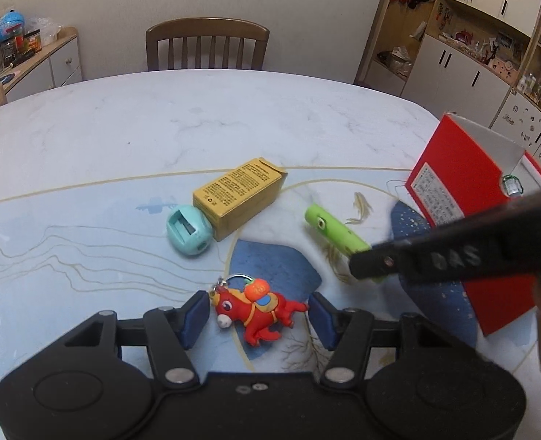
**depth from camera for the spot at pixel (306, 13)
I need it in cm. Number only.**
92.2

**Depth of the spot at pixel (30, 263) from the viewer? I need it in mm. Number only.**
157

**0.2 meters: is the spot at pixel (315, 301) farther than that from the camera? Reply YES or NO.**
NO

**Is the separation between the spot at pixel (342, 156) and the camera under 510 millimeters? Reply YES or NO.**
YES

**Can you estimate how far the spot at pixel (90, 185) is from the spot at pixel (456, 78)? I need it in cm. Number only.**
249.5

